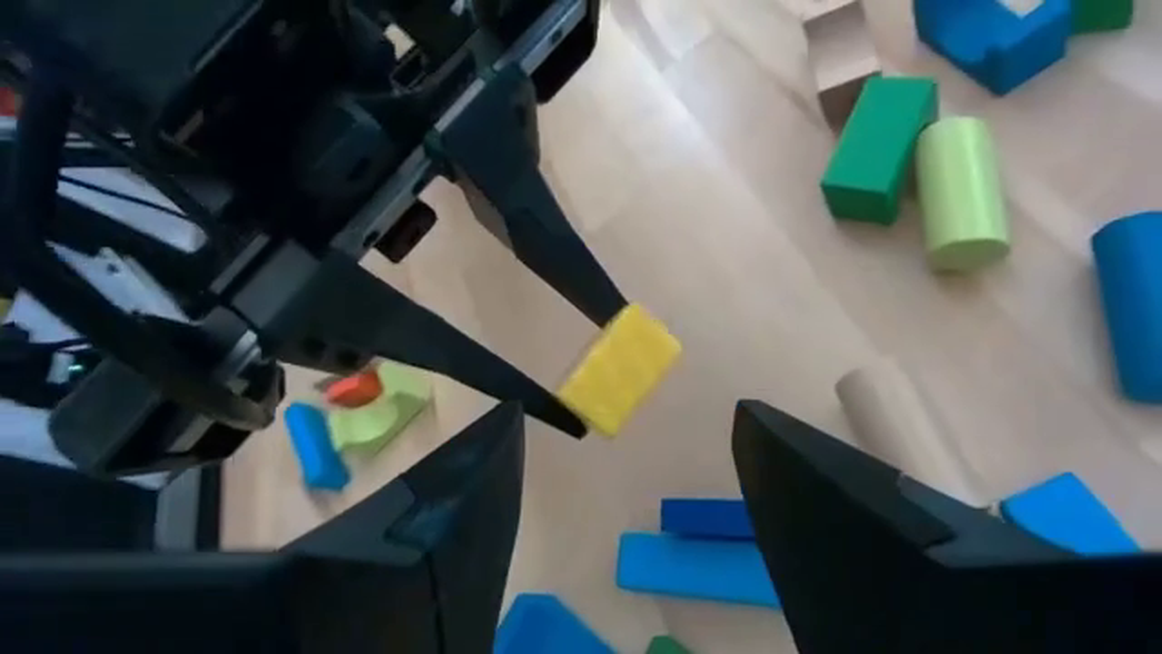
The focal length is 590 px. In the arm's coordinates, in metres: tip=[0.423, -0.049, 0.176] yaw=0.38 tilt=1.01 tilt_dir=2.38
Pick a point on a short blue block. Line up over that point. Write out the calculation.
Short blue block: at (676, 565)
Where the gripper would land: (843, 551)
Gap right in the image: about -0.067 m
Gap up in the image: about -0.002 m
Image right, in the arm's axes = (cos(yaw), sin(yaw)) = (cos(0.38), sin(0.38)) = (0.929, 0.371)
Image up, in the arm's axes = (-sin(yaw), cos(yaw)) = (-0.371, 0.929)
Move = gap right * image right + gap up * image up = -0.067 * (0.929, 0.371) + (-0.002) * (-0.371, 0.929) = (-0.062, -0.027) m
Target = tip + move = (0.423, -0.049) + (-0.062, -0.027) = (0.361, -0.076) m
Distance to move = sqrt((-0.062)^2 + (-0.027)^2) = 0.068 m
Lined up to begin with (within 0.02 m)? 0.068 >= 0.02, so no
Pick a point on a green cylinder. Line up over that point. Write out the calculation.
Green cylinder: at (957, 178)
Where the gripper would land: (843, 551)
Gap right in the image: about 0.080 m
Gap up in the image: about 0.133 m
Image right, in the arm's axes = (cos(yaw), sin(yaw)) = (cos(0.38), sin(0.38)) = (0.929, 0.371)
Image up, in the arm's axes = (-sin(yaw), cos(yaw)) = (-0.371, 0.929)
Move = gap right * image right + gap up * image up = 0.080 * (0.929, 0.371) + 0.133 * (-0.371, 0.929) = (0.025, 0.153) m
Target = tip + move = (0.423, -0.049) + (0.025, 0.153) = (0.448, 0.104) m
Distance to move = sqrt(0.025^2 + 0.153^2) = 0.155 m
Lined up to begin with (within 0.02 m)? 0.155 >= 0.02, so no
